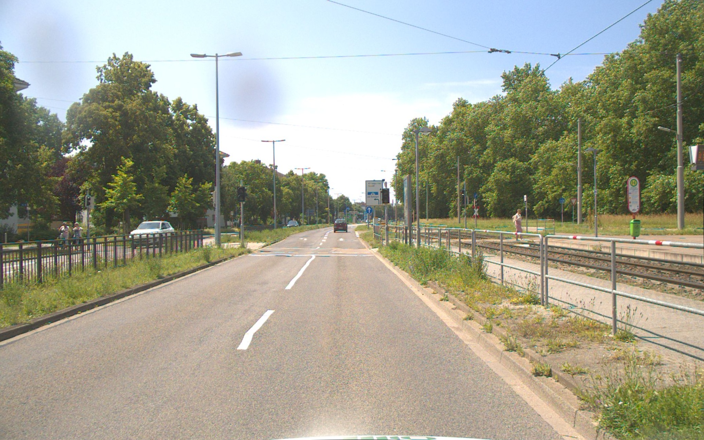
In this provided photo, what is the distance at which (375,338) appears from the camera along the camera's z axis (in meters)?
7.56

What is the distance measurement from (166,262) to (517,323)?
13.2m

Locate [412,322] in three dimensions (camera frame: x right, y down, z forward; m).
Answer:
(0.81, 1.50, 8.79)

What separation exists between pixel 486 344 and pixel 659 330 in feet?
6.22

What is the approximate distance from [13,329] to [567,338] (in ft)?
22.4

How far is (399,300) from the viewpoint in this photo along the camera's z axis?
36.4 feet

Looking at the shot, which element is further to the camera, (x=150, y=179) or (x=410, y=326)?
(x=150, y=179)

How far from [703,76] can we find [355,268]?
54276 mm

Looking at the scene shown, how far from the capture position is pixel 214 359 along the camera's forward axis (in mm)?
6391

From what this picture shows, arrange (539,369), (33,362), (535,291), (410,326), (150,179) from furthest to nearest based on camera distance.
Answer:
1. (150,179)
2. (535,291)
3. (410,326)
4. (33,362)
5. (539,369)

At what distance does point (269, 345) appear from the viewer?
7159mm

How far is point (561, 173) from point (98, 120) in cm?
5448

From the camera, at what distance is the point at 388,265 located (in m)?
19.3

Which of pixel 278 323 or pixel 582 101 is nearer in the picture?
pixel 278 323

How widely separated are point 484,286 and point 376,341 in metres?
3.82

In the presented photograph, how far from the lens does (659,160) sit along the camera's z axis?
62.2 m

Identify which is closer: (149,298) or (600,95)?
(149,298)

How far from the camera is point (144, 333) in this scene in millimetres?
7790

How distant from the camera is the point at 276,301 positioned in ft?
35.5

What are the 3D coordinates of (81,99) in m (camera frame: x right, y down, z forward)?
(-25.61, -10.31, 54.97)

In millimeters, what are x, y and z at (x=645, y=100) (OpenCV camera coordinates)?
(29665, -11356, 60989)

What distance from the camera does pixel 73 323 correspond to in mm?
8591

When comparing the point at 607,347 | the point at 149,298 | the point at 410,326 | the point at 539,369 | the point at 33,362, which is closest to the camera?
the point at 539,369
